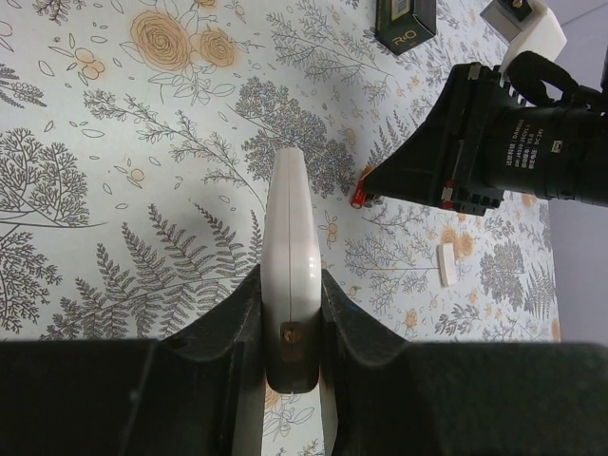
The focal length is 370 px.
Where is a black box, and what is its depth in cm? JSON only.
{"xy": [404, 24], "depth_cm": 37.2}
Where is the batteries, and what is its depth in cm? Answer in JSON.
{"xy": [361, 199], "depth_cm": 34.1}
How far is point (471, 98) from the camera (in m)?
0.248
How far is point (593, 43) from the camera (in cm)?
71.7
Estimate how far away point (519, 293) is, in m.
0.559
